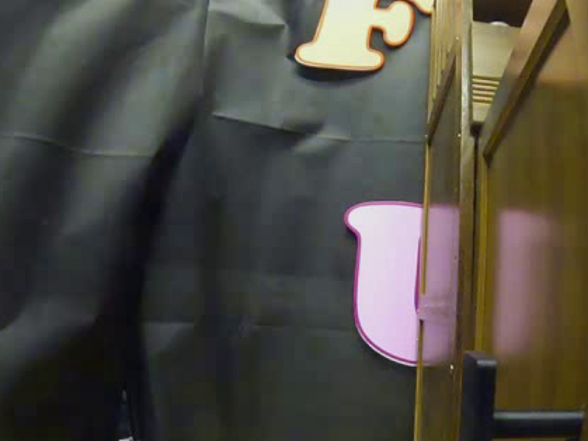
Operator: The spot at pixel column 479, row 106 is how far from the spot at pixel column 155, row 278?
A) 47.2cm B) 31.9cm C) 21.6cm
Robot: A
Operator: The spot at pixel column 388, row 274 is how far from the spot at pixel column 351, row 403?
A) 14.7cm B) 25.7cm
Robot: B
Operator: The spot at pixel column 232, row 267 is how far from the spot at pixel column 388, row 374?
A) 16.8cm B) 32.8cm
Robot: B
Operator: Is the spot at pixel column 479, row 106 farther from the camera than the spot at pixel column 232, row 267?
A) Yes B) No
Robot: B
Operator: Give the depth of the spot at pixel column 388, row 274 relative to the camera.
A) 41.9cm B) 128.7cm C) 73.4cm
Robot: C
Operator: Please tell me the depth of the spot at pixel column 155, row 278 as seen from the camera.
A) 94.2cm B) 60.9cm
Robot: B
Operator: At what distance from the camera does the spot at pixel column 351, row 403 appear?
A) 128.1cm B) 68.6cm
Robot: B
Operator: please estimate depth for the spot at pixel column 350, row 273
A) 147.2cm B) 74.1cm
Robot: B
